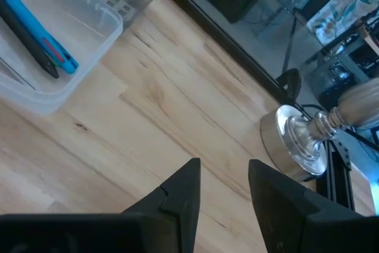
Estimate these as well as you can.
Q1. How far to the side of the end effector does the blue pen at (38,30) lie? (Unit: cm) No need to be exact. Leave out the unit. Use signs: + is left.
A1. 16

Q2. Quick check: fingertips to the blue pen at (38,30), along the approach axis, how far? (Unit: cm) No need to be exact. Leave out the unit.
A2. 12

